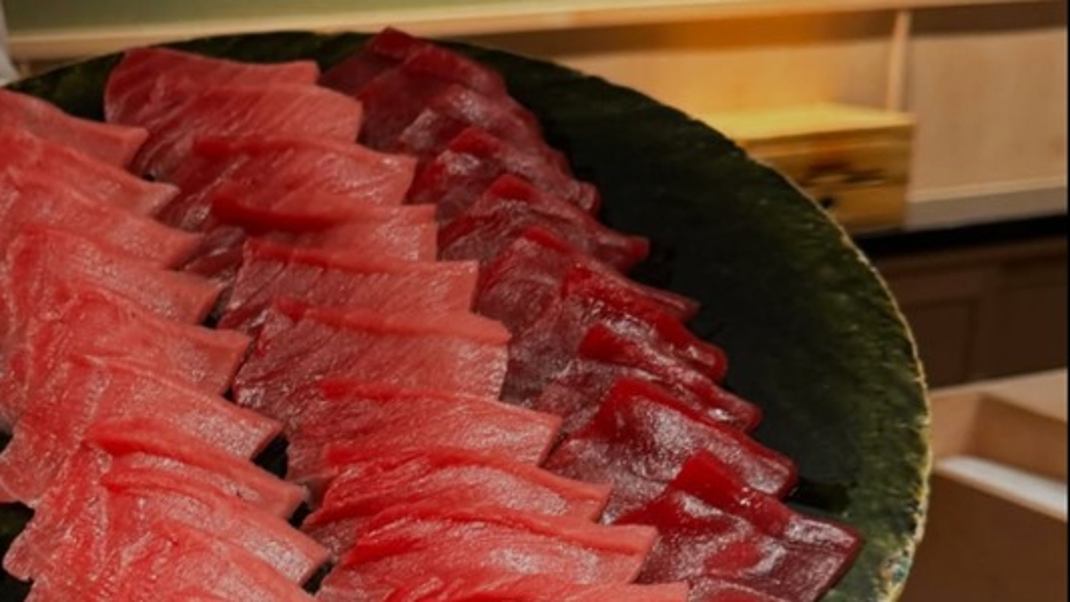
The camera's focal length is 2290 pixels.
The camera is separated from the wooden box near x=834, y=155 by 141 centimetres.
